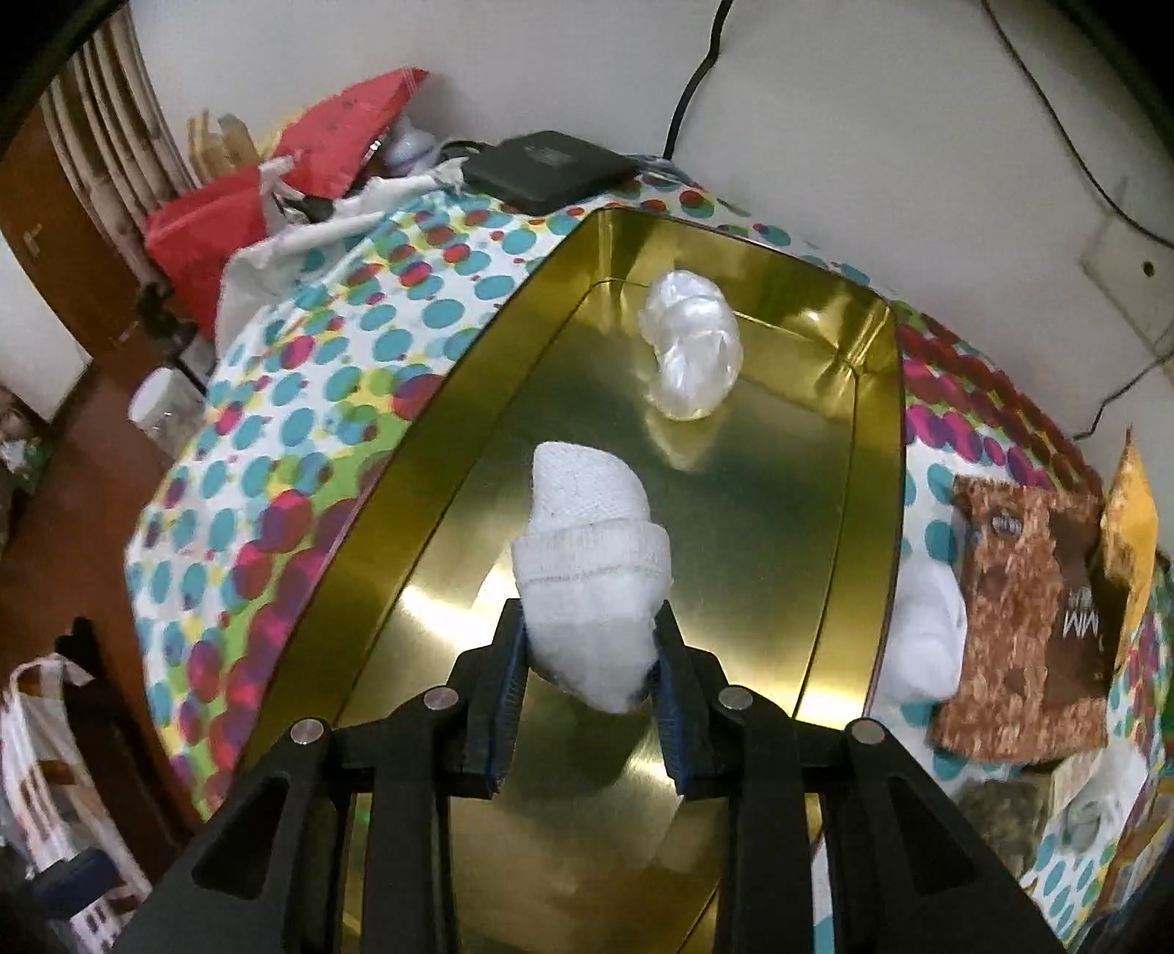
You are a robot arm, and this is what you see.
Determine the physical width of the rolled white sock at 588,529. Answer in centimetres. 4.0 cm
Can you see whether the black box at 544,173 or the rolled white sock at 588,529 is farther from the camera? the black box
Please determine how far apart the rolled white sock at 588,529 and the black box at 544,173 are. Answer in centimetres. 29.6 cm
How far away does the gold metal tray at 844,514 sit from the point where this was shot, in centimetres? 16.8 cm
